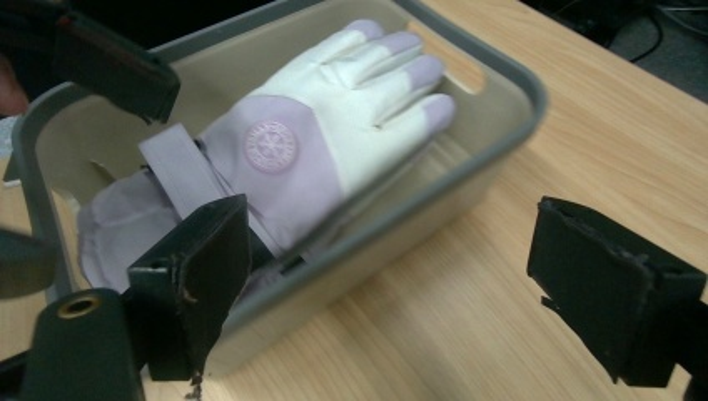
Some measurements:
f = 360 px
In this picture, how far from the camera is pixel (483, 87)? 9.6 inches.
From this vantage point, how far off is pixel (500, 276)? 9.4 inches.
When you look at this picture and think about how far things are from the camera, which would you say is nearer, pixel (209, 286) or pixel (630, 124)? Pixel (209, 286).
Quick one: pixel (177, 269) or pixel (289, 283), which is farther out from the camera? Pixel (289, 283).
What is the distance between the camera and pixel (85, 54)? 4.9 inches.
